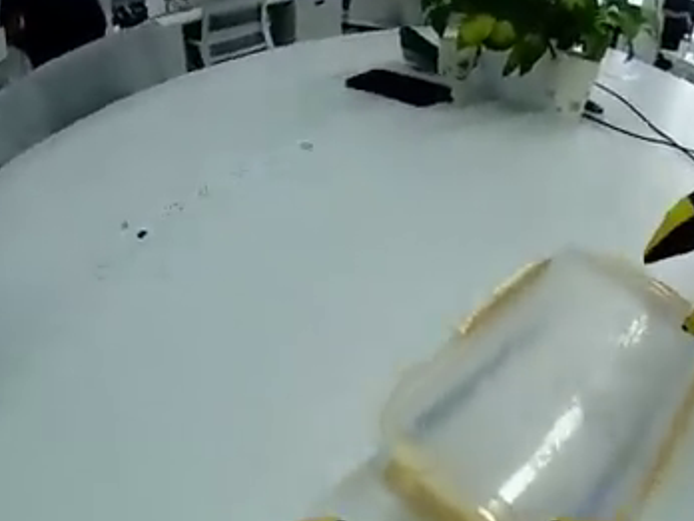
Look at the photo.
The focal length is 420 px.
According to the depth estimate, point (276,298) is 297 millimetres from the camera.
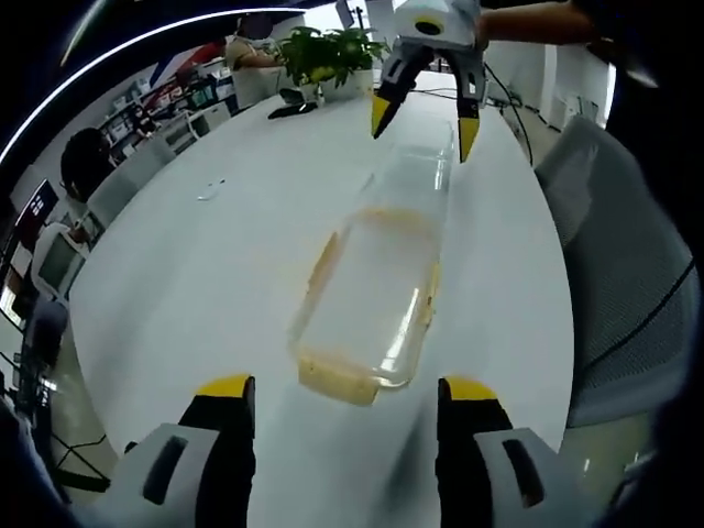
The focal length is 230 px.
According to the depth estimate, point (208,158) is 532 millimetres from the camera.
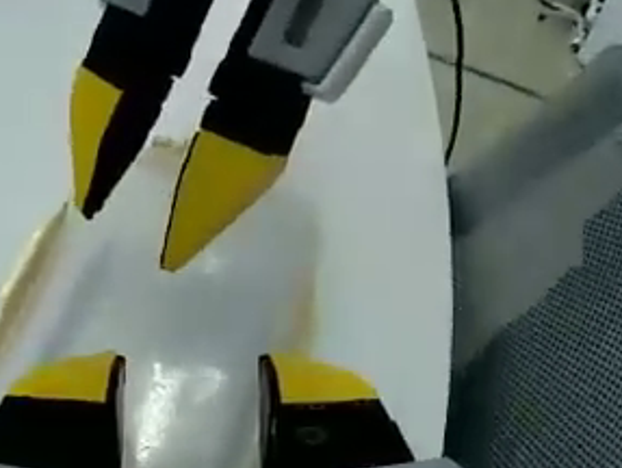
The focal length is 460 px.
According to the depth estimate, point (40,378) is 84 millimetres from the camera.
